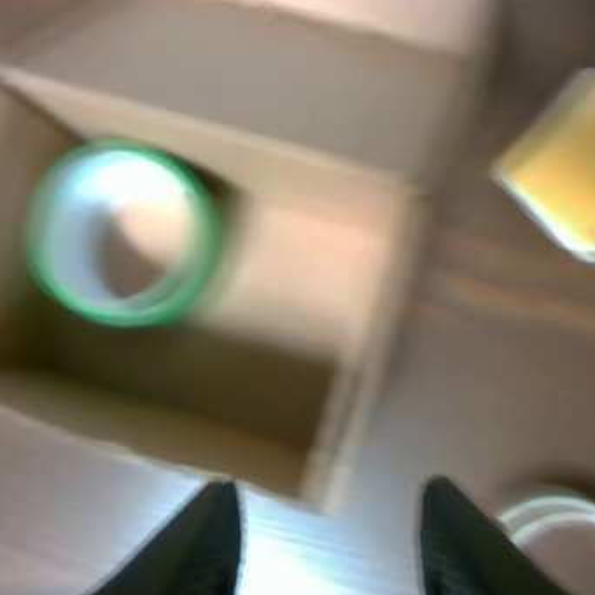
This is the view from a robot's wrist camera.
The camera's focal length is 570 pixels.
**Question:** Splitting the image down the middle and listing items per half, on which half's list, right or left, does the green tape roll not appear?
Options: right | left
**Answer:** right

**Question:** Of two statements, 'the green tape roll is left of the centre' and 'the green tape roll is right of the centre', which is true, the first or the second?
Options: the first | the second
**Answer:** the first

